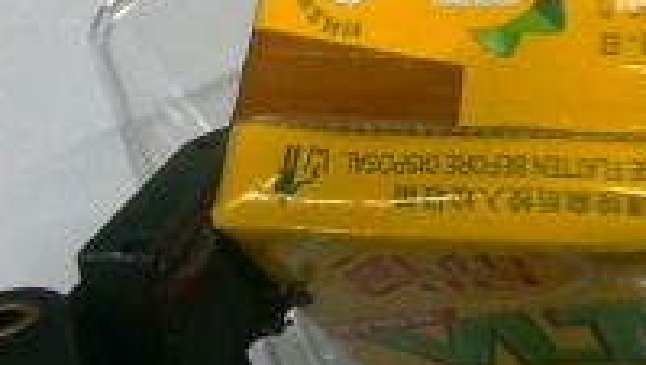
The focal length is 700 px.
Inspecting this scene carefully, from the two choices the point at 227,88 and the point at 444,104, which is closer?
the point at 444,104

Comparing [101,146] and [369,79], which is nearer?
[369,79]

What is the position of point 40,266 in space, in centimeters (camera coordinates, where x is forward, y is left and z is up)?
(20.8, 7.6, -2.3)

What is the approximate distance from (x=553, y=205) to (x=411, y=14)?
0.087 ft

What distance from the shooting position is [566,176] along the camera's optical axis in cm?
6.5

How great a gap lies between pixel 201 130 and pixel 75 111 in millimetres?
42

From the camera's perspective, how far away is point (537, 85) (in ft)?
0.23

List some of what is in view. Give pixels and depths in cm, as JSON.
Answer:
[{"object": "carton", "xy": [531, 37], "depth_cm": 7.2}]

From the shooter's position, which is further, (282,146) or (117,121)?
(117,121)

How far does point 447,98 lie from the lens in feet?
0.23

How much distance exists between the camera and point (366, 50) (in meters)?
0.08

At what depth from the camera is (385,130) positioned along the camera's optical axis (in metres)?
0.07

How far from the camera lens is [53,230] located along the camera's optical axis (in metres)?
0.21

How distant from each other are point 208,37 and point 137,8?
0.03 metres

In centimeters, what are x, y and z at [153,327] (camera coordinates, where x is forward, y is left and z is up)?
(6.9, 1.5, -1.3)

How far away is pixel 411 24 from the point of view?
0.248ft

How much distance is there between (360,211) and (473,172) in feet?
0.04

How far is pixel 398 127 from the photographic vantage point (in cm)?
7.1
